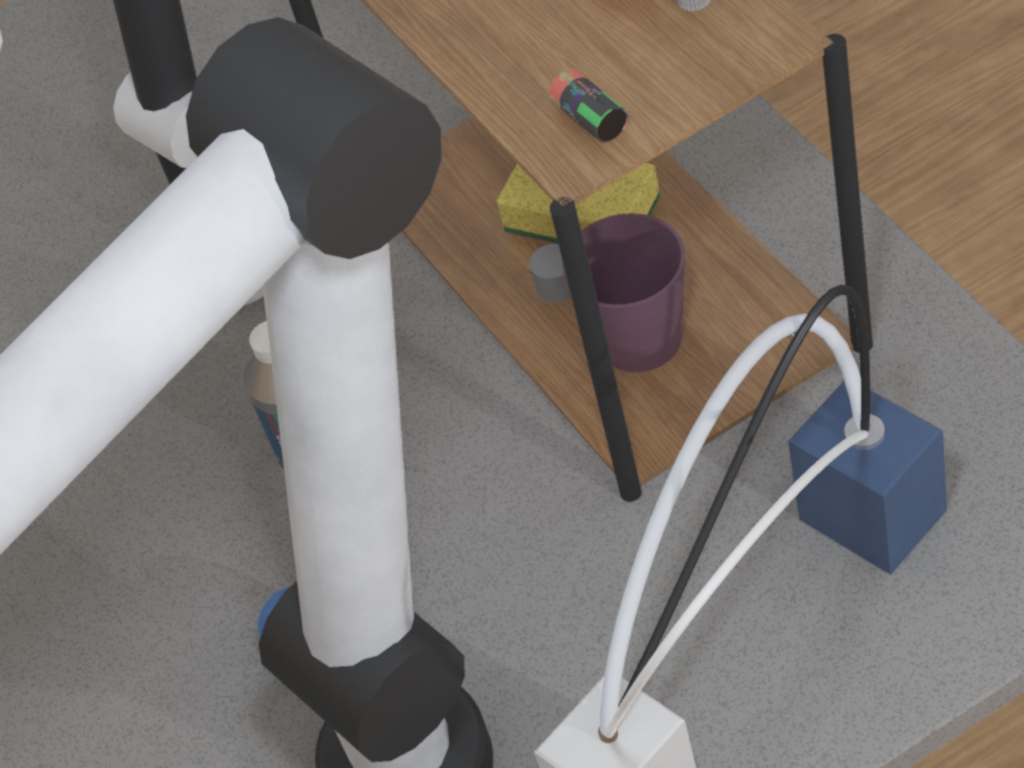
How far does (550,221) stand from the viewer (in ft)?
6.01

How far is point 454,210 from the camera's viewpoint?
1.90 m

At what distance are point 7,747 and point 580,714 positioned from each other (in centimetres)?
44.0

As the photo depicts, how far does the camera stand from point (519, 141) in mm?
1494

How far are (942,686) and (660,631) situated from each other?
21.6cm

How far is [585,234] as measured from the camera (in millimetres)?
1730

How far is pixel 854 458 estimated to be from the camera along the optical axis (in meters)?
1.56

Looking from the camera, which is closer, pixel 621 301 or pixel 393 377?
pixel 393 377

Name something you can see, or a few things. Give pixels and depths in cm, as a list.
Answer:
- battery [588,105]: 146.8 cm
- cylinder [549,274]: 179.6 cm

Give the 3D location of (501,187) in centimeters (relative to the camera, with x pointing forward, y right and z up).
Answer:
(190.2, -0.9, 16.2)

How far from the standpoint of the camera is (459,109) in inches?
77.71

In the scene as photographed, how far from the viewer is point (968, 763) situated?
2492 mm

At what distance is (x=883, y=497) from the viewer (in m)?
1.54

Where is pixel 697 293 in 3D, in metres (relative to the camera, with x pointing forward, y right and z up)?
(1.796, 0.144, 0.070)

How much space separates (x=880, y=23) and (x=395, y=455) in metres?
2.02

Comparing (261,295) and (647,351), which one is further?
(261,295)

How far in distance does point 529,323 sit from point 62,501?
0.39m

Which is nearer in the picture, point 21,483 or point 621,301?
point 21,483
